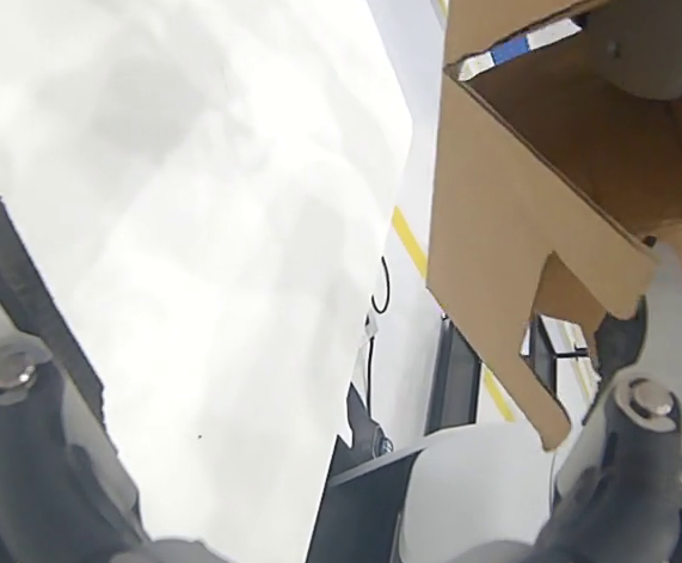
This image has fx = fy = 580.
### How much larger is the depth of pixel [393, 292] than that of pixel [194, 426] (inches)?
68.3

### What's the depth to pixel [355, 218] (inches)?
24.3

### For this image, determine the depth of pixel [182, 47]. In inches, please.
15.3

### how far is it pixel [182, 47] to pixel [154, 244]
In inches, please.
5.7

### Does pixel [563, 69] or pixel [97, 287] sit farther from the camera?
pixel [97, 287]

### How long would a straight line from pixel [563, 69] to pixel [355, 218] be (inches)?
18.3

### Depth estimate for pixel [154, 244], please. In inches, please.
14.0

